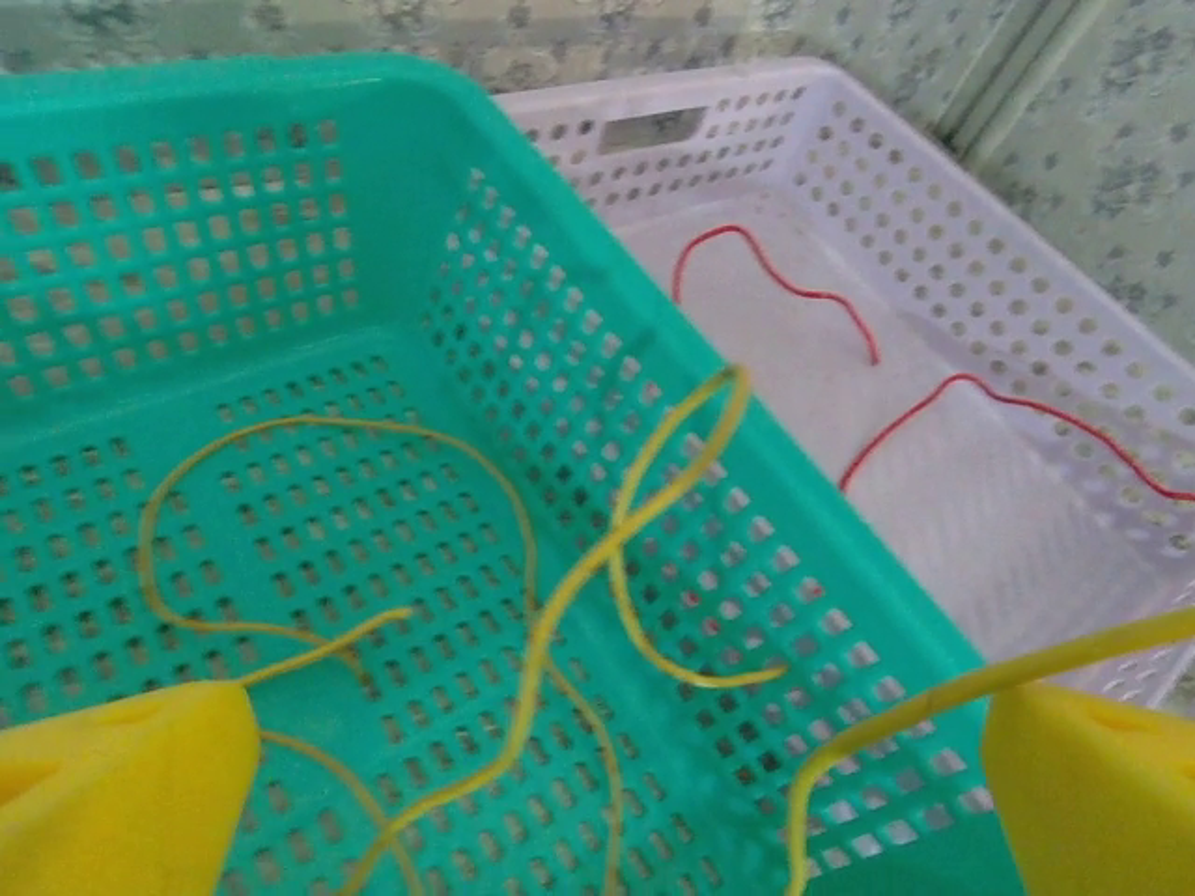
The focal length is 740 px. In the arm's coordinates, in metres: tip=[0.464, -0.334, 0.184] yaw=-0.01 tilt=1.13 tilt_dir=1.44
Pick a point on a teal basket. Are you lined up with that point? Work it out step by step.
Teal basket: at (247, 241)
Spot straight below the gripper: (476, 889)
Gap right in the picture ≈ -0.112 m
Gap up in the picture ≈ 0.189 m
Picture right, in the arm's axes = (cos(yaw), sin(yaw)) = (cos(-0.01), sin(-0.01)) = (1.000, -0.010)
Picture up, in the arm's axes = (-sin(yaw), cos(yaw)) = (0.010, 1.000)
Move = gap right × picture right + gap up × picture up = -0.112 × (1.000, -0.010) + 0.189 × (0.010, 1.000) = (-0.110, 0.190) m
New position = tip + move = (0.464, -0.334) + (-0.110, 0.190) = (0.354, -0.144) m
Length of the move = √((-0.110)² + 0.190²) = 0.220 m
Lined up (within 0.02 m)? 0.220 ≥ 0.02, so no
